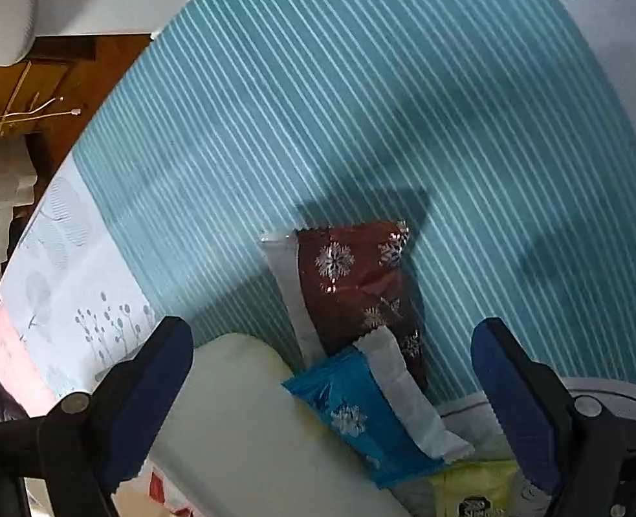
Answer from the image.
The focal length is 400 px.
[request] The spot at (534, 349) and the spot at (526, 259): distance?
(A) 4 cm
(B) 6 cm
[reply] (A) 4 cm
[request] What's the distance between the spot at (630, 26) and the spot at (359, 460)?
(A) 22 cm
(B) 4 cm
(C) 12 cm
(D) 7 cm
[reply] (A) 22 cm
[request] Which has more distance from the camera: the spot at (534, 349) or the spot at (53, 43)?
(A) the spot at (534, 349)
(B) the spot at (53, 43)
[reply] (B) the spot at (53, 43)
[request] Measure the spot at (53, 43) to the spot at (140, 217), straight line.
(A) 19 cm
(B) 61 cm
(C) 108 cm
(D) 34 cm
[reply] (C) 108 cm
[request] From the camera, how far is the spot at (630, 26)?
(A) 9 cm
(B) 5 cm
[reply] (A) 9 cm
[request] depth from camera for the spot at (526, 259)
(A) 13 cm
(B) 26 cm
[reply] (A) 13 cm
